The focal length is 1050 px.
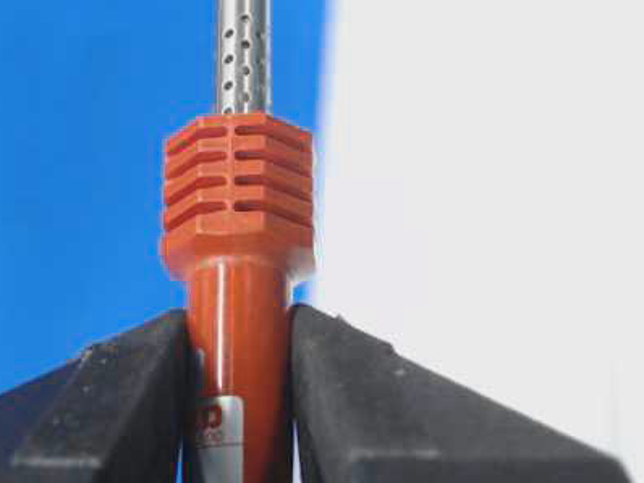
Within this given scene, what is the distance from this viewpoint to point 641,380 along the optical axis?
0.952 ft

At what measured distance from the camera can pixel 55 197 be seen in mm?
330

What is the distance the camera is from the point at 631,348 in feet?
0.972

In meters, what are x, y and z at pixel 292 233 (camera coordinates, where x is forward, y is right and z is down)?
(0.154, -0.004, -0.001)

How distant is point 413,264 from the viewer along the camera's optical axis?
31.9cm

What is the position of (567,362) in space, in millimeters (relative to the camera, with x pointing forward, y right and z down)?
(304, 70, 35)

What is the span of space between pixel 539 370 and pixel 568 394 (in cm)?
1.0

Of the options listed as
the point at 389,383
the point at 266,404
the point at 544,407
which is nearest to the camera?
the point at 389,383

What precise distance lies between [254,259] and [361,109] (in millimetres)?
197

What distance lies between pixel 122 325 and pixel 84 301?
0.014 m

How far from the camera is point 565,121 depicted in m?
0.338

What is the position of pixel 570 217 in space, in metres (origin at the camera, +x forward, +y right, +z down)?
(0.323, 0.074, -0.007)

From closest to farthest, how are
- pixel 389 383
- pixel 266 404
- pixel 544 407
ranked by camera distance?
pixel 389 383, pixel 266 404, pixel 544 407

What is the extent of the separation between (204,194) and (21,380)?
17.1cm

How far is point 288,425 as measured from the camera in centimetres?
14.8

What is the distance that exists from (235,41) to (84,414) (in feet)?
0.266

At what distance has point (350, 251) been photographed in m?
0.321

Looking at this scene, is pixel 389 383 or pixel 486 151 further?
pixel 486 151

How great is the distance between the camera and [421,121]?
1.117ft

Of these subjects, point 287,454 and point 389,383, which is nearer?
point 389,383

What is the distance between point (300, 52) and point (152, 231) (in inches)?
3.17

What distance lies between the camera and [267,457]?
143mm
